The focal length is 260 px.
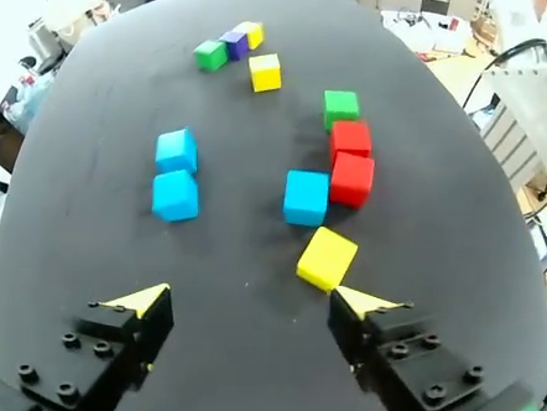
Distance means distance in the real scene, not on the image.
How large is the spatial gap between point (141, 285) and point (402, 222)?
0.228 metres

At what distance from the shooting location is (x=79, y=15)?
1.071 metres

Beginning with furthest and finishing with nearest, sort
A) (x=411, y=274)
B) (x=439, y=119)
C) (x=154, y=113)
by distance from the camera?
1. (x=154, y=113)
2. (x=439, y=119)
3. (x=411, y=274)

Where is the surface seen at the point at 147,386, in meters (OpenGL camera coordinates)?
(-0.096, -0.149, -0.155)

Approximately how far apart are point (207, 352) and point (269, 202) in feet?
0.434

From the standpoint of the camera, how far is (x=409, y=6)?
1.373m

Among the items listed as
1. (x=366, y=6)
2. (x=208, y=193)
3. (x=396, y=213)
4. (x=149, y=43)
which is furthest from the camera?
(x=366, y=6)

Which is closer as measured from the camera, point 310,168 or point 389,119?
point 310,168

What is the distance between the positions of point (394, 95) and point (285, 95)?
0.436 feet

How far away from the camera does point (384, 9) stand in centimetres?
139.9

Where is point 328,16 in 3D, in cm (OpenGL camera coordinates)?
(10.5, 32.7, -36.3)

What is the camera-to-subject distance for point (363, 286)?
18.5 cm

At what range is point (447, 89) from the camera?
0.898 ft

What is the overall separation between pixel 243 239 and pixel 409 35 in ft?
6.448

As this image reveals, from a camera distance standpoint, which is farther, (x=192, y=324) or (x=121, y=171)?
(x=121, y=171)

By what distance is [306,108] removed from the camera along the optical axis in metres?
0.266

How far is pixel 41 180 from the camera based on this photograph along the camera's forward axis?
0.836ft

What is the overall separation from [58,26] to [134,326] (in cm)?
220.8

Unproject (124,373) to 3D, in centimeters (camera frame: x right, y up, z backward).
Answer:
(-4.5, -5.4, -5.9)

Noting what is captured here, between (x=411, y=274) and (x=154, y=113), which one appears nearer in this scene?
(x=411, y=274)

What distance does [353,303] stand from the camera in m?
0.097

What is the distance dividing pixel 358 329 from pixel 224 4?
1.914ft

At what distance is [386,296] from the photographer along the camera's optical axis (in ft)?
0.591
